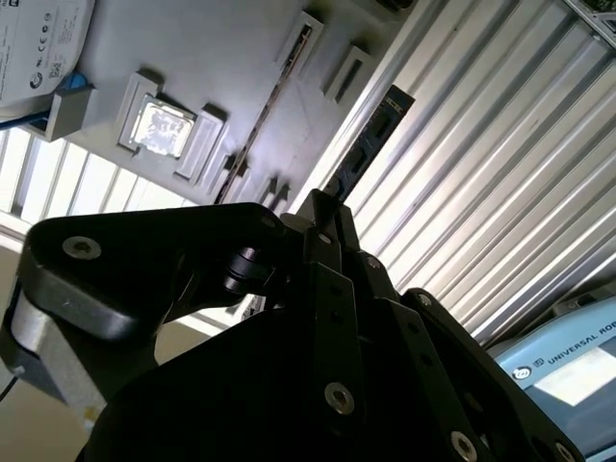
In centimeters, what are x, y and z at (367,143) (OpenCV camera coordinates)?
(2.3, -3.2, 14.3)

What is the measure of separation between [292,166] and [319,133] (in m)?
0.031

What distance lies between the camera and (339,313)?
8.3 centimetres

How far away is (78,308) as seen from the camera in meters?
0.067

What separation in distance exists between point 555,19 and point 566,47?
0.067ft

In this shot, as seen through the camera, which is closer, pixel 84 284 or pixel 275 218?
pixel 84 284

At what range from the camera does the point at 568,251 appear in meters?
0.330

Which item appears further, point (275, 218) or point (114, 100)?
point (114, 100)

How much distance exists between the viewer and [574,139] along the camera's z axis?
281 millimetres

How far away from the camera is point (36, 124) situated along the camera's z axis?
0.234m

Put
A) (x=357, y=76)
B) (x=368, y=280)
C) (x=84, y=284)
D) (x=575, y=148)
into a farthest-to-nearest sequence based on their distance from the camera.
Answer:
(x=575, y=148), (x=357, y=76), (x=368, y=280), (x=84, y=284)

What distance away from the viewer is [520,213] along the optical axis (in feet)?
1.021

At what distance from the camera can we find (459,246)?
1.074 ft

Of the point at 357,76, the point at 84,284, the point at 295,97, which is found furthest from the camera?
the point at 295,97

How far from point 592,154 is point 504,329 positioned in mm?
181

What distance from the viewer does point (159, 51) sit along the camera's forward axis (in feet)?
0.809

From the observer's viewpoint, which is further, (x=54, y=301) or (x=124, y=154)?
(x=124, y=154)

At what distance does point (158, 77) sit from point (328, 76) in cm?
11.4

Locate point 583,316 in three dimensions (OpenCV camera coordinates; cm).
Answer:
(23.5, 7.3, 32.0)

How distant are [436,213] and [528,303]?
14.3 cm

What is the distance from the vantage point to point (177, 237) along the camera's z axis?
8.8 cm

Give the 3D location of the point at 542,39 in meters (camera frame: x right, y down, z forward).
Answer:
(0.155, -0.126, 0.249)

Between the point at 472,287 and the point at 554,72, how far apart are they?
0.611ft
